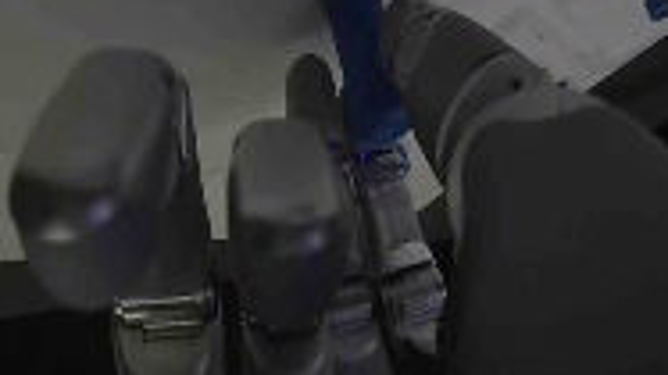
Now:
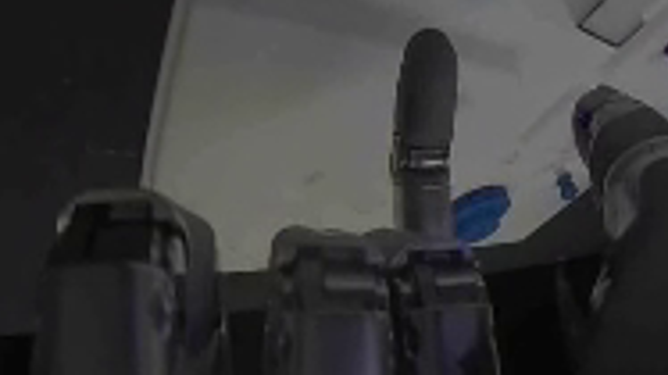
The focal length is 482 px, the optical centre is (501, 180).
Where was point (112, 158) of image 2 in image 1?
out of view
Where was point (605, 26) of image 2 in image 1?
out of view
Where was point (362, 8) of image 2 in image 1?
out of view
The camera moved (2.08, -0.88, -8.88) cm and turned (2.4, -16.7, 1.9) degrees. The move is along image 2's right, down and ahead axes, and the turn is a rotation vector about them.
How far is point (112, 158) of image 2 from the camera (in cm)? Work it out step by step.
In image 1: out of view, so can't triangulate
Depth by eye ≈ 16.6 cm
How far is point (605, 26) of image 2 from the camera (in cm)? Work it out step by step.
In image 1: out of view, so can't triangulate
Depth by eye ≈ 21.3 cm
